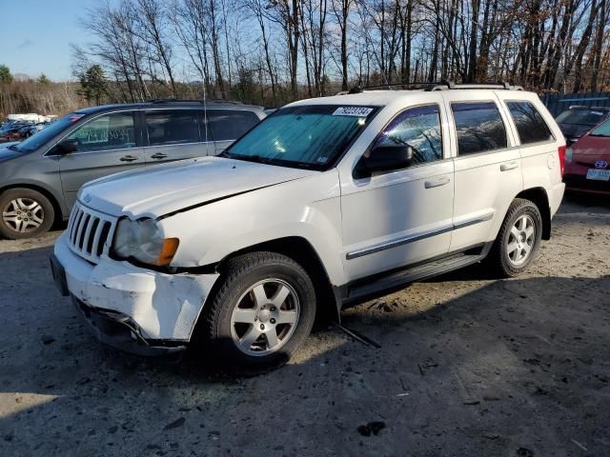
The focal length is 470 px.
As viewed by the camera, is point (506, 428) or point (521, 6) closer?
point (506, 428)

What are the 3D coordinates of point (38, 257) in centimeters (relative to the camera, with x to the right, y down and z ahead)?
(-305, 33, 541)

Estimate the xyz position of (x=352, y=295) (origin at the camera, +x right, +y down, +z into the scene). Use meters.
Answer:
(0.33, 0.47, 3.32)

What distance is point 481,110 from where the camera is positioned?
13.5ft

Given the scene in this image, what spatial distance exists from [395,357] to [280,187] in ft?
4.51

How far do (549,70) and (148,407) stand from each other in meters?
21.1

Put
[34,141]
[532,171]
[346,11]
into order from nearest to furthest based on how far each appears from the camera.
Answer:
[532,171] < [34,141] < [346,11]

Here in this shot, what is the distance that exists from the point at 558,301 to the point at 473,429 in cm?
205

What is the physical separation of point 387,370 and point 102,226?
1975 mm

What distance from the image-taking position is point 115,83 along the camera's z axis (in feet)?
85.1

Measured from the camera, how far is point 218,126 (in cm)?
716

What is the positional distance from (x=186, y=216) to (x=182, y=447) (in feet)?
3.91

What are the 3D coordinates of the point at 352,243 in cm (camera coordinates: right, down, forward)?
(32, 10, 323)

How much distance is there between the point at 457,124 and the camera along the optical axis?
385 cm

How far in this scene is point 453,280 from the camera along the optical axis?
453 cm

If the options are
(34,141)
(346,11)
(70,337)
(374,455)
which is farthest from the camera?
(346,11)

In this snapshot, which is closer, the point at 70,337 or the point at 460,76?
the point at 70,337

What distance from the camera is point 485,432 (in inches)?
96.0

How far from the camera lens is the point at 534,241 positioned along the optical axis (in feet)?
15.4

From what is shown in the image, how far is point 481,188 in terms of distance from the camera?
397cm

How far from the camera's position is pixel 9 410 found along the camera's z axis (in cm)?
267

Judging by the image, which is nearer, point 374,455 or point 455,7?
point 374,455

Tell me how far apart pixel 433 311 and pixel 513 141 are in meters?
1.73
